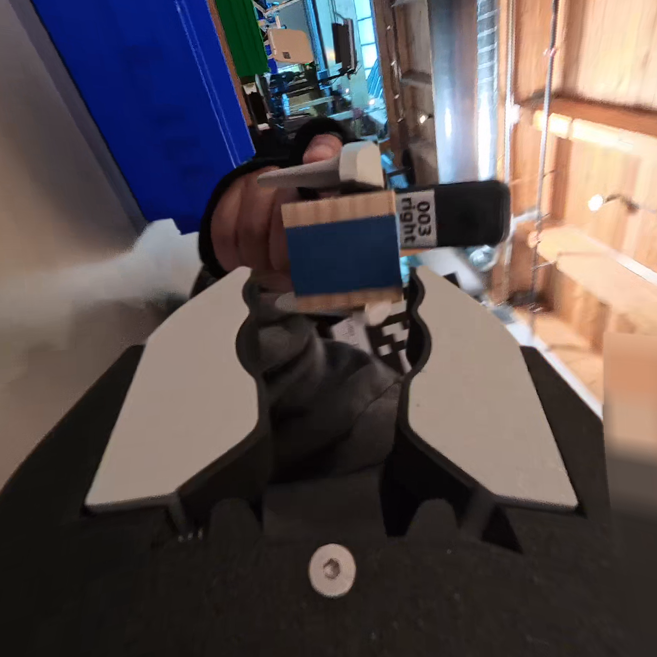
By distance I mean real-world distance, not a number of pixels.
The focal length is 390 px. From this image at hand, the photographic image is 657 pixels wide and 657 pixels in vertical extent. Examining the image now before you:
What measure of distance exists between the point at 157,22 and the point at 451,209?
0.258 meters

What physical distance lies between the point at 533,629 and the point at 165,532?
0.167 feet

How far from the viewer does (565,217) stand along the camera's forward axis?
406.9 centimetres

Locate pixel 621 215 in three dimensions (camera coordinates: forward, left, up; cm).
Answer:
(329.4, -259.0, 102.1)

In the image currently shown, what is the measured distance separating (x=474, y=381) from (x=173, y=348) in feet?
0.221

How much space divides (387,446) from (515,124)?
4.613 metres

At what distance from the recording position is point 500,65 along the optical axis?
320.2cm

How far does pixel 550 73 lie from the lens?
2777 millimetres

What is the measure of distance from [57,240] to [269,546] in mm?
267

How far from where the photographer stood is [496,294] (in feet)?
15.914

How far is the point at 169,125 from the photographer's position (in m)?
0.322

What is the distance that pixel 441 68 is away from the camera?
3.702 meters

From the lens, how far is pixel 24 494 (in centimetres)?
6.5

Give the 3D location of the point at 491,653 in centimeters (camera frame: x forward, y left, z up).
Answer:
(4.5, -1.8, -3.5)

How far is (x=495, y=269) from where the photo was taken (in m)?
4.730

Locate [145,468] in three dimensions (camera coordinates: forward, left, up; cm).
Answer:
(6.8, 3.0, -2.3)

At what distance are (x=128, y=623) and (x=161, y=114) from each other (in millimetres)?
363

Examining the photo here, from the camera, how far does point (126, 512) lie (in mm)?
63
